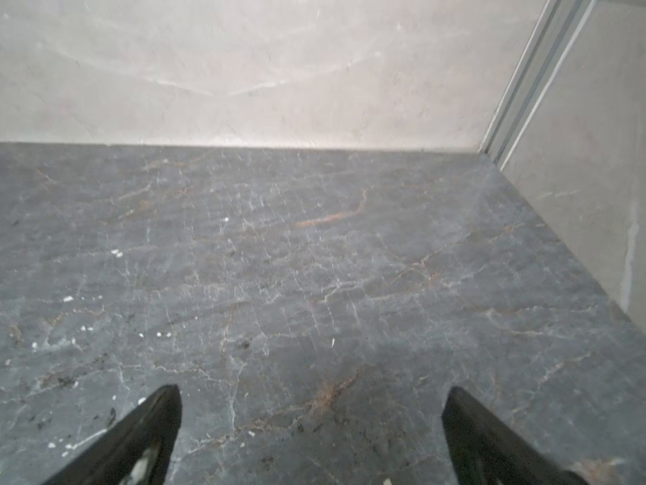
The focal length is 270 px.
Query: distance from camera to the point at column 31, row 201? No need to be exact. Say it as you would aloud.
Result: thirty-one centimetres
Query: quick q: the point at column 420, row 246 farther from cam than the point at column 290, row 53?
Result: no
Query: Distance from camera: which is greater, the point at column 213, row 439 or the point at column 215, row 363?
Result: the point at column 215, row 363
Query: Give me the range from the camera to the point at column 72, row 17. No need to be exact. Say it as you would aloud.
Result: thirty-three centimetres
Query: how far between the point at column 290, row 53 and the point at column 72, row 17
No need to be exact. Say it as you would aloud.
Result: twenty-eight centimetres
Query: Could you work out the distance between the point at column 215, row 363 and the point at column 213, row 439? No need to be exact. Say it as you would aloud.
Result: four centimetres
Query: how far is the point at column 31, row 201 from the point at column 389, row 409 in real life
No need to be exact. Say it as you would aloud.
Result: forty-three centimetres
